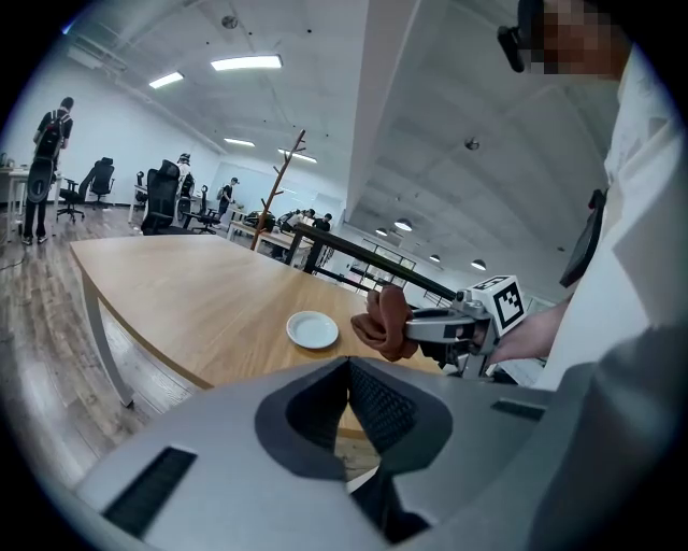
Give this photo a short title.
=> Grippers at a table in an open office
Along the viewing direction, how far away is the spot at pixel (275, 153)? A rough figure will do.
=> approximately 14 ft
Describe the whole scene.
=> A fisheye view shows a large, bright indoor workspace with desks, office chairs and several people in the background. In front is a wooden table with a small round dish on it, and a second gripper bearing a black-and-white marker holds a brown object. A person in a white top stands at the right, and the jaws of the camera's own gripper fill the bottom of the view.
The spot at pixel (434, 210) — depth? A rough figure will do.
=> approximately 14 ft
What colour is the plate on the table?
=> White
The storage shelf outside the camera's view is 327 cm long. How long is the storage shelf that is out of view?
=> The storage shelf is 327 cm long.
